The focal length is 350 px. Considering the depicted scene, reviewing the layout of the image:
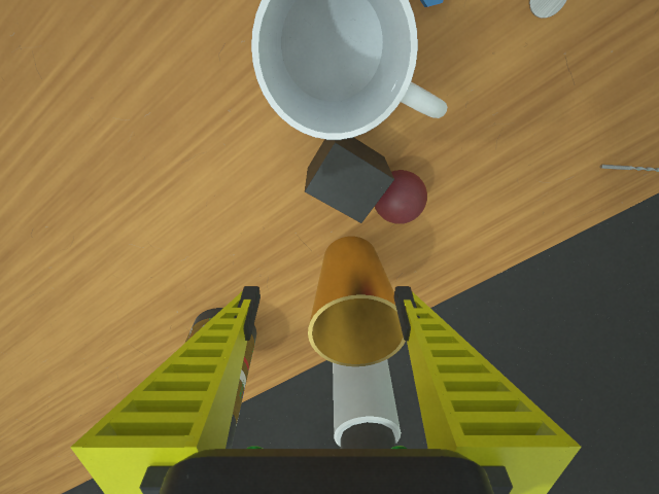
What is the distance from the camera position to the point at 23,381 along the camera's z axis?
42.9 centimetres

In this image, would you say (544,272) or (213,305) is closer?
(213,305)

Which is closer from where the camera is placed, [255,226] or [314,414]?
[255,226]

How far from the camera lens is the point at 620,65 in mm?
249

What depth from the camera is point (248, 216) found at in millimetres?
311

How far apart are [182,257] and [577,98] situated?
35.6 centimetres

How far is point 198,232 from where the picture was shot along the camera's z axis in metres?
0.319

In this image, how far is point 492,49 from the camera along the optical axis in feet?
0.798

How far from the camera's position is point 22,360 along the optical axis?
40.9 centimetres

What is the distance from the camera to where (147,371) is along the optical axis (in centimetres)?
42.1

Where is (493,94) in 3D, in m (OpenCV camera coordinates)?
(0.122, -0.113, 0.258)

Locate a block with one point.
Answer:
[348,177]

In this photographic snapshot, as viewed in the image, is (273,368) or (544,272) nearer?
(273,368)

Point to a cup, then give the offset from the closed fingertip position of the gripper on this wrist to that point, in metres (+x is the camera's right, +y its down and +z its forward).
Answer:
[354, 319], offset (0.023, 0.042, 0.141)

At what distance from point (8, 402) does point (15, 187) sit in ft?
1.096

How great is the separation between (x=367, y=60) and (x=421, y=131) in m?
0.068

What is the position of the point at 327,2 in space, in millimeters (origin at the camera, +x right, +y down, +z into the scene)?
(-1, -158, 225)

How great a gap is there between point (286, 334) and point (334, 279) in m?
0.157

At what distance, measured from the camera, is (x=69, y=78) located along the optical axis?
0.251 meters

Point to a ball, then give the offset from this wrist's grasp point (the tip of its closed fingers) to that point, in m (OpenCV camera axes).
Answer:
(403, 199), offset (0.056, -0.057, 0.093)

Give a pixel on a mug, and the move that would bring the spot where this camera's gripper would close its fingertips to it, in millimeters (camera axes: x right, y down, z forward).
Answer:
(338, 64), offset (7, -149, 78)
